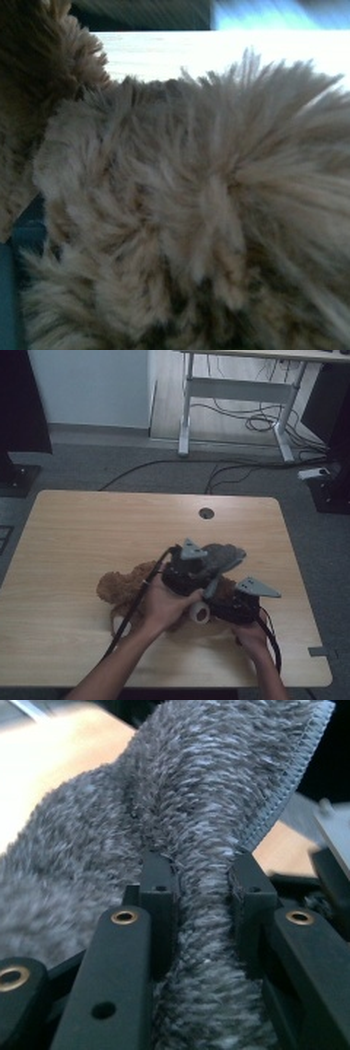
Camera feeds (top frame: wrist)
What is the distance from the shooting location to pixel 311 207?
59 millimetres

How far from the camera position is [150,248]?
0.062 meters

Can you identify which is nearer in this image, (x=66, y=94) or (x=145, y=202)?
(x=145, y=202)

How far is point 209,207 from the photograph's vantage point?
2.49 inches

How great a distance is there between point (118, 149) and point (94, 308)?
3.5 centimetres

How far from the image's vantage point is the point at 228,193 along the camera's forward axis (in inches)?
2.53

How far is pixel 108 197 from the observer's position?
6.8 centimetres

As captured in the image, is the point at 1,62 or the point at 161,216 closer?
the point at 161,216

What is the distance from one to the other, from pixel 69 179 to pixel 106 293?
0.028 m

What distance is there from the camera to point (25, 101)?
0.102m

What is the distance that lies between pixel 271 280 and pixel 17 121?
0.304ft

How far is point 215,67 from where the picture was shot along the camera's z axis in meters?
0.383

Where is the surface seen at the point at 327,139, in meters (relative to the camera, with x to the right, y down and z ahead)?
(0.031, -0.007, 0.067)

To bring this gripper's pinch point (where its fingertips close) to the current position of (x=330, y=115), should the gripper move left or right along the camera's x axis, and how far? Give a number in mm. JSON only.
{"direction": "right", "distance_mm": 32}

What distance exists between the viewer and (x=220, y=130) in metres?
0.071

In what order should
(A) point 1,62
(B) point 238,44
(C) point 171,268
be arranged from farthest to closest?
1. (B) point 238,44
2. (A) point 1,62
3. (C) point 171,268

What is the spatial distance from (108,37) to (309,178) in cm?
60.6

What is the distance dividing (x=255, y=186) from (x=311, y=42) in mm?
395

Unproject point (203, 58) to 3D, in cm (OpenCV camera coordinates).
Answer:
(3.6, -15.0, 41.2)

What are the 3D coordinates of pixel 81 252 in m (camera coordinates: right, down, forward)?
(-0.020, 0.016, 0.064)

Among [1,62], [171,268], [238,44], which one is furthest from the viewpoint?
[238,44]

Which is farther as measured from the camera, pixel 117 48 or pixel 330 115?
pixel 117 48

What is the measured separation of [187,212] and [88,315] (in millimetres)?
28

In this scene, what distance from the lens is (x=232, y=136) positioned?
0.069 metres

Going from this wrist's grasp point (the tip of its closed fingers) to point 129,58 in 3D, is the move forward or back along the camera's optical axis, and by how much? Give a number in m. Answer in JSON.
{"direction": "forward", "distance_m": 0.353}

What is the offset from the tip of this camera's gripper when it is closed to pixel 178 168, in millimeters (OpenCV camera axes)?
(1, -10, -44)

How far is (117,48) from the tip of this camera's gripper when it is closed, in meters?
0.467
